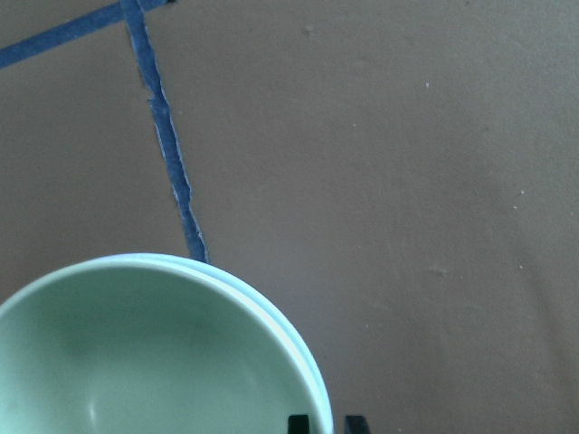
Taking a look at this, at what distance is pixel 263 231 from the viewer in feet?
0.66

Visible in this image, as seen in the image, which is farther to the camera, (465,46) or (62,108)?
(62,108)

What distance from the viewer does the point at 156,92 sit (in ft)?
0.68

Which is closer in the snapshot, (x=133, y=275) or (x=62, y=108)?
(x=133, y=275)

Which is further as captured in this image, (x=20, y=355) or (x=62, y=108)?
(x=62, y=108)

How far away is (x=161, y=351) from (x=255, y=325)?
4.6 centimetres

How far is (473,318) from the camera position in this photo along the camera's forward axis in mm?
187

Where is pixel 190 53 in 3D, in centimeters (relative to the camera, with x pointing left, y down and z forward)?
(4.9, -7.9, 20.4)

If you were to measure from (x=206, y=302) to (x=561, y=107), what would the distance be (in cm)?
17.5

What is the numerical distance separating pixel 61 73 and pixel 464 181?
0.20 m

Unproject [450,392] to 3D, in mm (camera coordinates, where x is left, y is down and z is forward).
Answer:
(-72, 80, 189)

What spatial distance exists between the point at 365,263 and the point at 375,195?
0.03 metres

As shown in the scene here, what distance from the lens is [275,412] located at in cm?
18.6

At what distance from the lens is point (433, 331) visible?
190mm

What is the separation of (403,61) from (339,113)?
3.6 cm

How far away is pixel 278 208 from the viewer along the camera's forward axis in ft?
0.65

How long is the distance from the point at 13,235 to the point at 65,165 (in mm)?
48

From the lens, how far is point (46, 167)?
21.7 centimetres

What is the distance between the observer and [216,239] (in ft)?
0.67

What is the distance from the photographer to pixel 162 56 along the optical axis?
0.21m

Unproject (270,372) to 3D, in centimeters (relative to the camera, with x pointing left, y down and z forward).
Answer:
(0.9, 6.9, 18.6)
